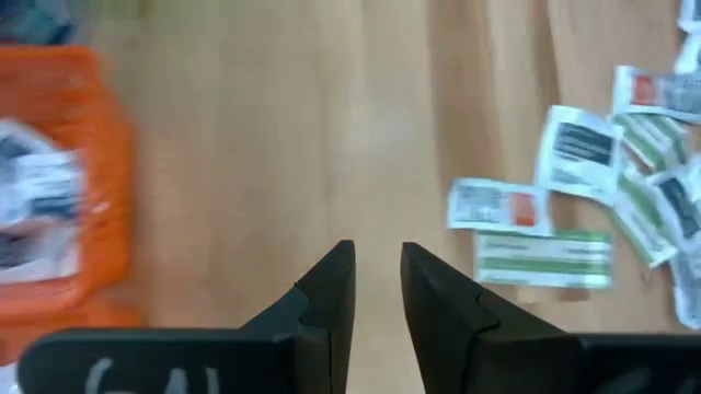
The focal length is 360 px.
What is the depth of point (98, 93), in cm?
16.5
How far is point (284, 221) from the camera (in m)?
0.204
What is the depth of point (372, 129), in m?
0.218
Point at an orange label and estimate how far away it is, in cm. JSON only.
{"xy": [521, 200], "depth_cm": 21.6}
